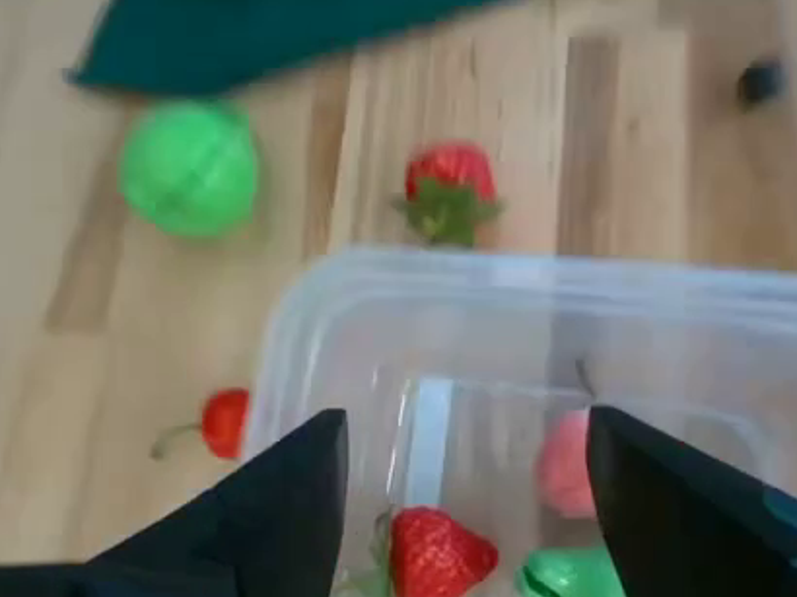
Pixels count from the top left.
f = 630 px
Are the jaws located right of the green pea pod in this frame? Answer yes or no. No.
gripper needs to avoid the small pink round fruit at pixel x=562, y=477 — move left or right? Left.
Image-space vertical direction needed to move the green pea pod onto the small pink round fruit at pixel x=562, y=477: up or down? Up.
